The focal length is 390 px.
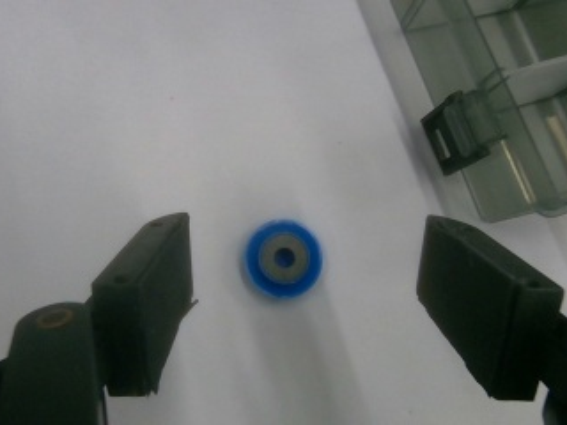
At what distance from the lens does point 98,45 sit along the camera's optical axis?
15.5 cm

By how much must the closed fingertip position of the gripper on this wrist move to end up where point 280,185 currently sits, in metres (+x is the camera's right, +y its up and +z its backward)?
(-0.006, 0.018, -0.043)

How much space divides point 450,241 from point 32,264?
0.136 meters

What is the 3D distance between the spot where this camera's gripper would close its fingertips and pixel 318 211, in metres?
0.045

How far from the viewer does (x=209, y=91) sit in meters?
0.159

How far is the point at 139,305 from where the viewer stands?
2.56 inches

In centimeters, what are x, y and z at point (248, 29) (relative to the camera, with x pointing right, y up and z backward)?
(-1.5, 8.0, -16.8)

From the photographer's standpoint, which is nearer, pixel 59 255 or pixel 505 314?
pixel 505 314

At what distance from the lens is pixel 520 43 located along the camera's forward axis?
0.190 meters

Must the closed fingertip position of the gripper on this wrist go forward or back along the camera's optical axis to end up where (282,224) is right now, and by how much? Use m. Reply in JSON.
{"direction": "forward", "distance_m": 0.033}

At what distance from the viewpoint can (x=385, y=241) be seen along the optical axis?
0.521 feet

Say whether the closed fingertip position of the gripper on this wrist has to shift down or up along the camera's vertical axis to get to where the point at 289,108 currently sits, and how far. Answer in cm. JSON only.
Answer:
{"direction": "up", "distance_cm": 5.0}

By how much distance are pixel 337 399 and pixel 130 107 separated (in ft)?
0.454

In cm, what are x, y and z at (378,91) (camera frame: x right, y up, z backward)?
(4.2, 5.4, -17.2)

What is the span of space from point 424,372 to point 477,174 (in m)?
0.081

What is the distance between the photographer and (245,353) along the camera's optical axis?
0.462ft

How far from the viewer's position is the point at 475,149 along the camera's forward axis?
144 mm

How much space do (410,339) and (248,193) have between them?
0.280 ft

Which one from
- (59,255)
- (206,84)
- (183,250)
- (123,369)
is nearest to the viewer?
(123,369)

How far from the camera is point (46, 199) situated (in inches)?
5.50

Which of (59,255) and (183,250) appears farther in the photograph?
(59,255)

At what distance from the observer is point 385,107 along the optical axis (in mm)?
171

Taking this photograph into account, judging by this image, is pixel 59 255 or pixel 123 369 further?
pixel 59 255

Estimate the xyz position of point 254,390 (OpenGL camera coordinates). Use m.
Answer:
(-0.011, -0.064, -0.139)

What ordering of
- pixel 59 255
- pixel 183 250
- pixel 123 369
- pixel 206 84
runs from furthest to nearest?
pixel 206 84, pixel 59 255, pixel 183 250, pixel 123 369

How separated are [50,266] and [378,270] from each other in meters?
0.124

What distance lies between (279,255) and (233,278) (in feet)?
0.065
